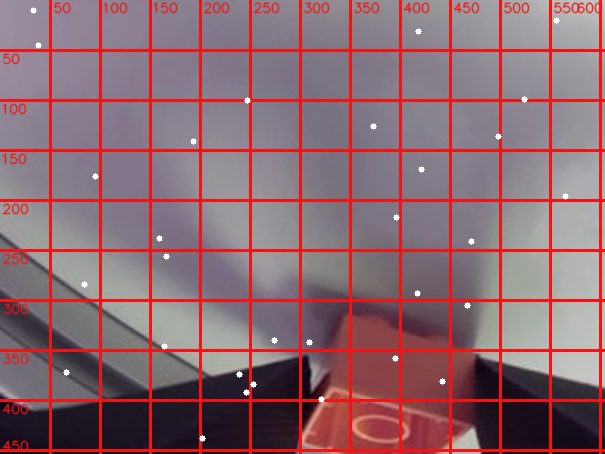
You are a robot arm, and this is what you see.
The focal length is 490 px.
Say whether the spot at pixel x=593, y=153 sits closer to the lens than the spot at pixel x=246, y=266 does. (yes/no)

yes

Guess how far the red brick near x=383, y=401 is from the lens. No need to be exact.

~0.11 metres

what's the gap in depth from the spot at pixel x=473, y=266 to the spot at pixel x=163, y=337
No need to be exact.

~0.05 metres

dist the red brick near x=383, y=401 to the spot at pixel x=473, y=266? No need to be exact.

~0.04 metres

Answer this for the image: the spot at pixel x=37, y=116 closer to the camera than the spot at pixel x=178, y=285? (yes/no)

yes

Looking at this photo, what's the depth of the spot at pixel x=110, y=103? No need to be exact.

~0.09 metres

